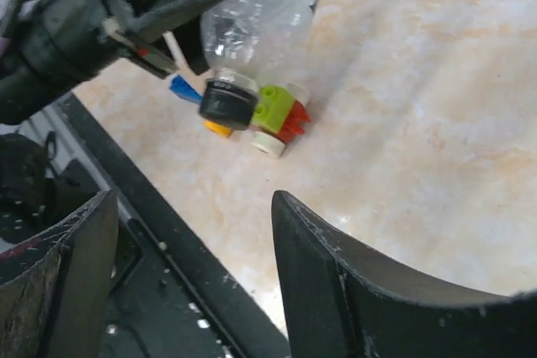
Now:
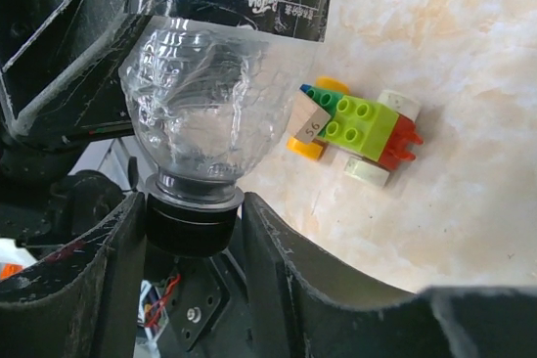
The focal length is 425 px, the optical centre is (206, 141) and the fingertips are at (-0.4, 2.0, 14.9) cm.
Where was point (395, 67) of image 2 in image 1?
[294, 65]
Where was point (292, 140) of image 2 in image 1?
[206, 120]
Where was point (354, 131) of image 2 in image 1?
[262, 107]
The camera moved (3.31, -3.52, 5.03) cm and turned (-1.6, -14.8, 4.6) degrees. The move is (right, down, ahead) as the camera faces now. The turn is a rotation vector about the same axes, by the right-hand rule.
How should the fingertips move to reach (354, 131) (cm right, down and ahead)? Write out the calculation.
Same point in image 1: (262, 107)
Lens distortion: small
Corrected for the turn = (262, 107) rotated by (1.6, 14.8, -4.6) degrees = (377, 83)
Parallax in y = 83 - 131 = -48 px
Pixels from centre = 83 - 141 = -58 px
Depth = (focal length × move down - pixels from centre × move ahead) / parallax = (425 × (-3.52) - (-58) × 5.03) / (-48) = (-1496 - (-291.74)) / (-48) = -1204.26 / (-48) = 25.1 cm
Right of the camera = (x - centre x) × depth / focal length = (354 - 206) × 25.1 / 425 = 8.7 cm
Down from the camera = (y - centre y) × depth / focal length = (131 - 141) × 25.1 / 425 = -0.6 cm
Offset = (right, down, depth) - fingertips = (8.7, -0.6, 25.1) - (-0.4, 2.0, 14.9) = (9.1, -2.6, 10.2) cm
Is that point where the fingertips would close? no
